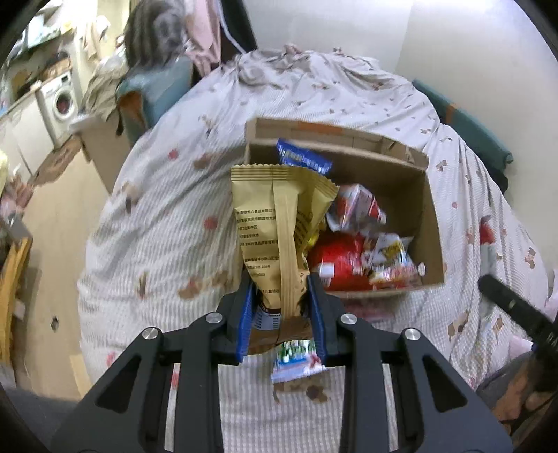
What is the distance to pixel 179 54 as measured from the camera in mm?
398

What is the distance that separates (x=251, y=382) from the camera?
0.204 meters

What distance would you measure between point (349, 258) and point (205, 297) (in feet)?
0.639

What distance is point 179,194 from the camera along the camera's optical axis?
1.165 feet

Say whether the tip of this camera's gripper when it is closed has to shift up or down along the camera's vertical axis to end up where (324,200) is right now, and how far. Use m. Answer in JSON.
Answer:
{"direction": "up", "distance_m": 0.046}

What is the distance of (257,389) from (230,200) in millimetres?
301

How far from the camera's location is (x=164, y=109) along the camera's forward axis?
413mm

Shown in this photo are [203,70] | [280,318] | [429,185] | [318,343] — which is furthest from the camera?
[203,70]

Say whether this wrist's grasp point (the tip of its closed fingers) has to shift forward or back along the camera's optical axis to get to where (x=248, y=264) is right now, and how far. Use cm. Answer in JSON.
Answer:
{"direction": "back", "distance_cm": 3.3}

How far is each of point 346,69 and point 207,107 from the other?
937 millimetres

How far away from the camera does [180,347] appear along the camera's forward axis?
0.063 metres

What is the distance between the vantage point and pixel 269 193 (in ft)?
0.336

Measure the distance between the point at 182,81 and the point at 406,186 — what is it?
2.265 feet

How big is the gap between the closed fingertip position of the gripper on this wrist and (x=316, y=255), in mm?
158

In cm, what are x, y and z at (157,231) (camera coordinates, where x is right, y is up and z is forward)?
(-20.1, -1.3, 31.2)

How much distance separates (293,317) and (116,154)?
81.5 cm

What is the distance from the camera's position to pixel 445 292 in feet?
0.974

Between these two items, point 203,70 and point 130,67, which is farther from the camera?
point 203,70

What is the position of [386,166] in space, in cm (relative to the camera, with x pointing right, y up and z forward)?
(15.7, 8.5, 28.3)

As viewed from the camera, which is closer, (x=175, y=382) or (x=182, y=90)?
(x=175, y=382)

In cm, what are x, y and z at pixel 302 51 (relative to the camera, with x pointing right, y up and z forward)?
(13.3, 101.5, 96.2)

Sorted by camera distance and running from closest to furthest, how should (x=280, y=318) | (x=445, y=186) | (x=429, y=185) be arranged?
(x=280, y=318)
(x=429, y=185)
(x=445, y=186)

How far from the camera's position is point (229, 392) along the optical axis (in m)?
0.192

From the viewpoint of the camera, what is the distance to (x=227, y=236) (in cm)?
32.8

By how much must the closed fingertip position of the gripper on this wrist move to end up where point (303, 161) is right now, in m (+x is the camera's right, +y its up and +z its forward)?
(0.029, 0.111, 0.126)

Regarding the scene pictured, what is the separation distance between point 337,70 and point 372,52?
0.645m
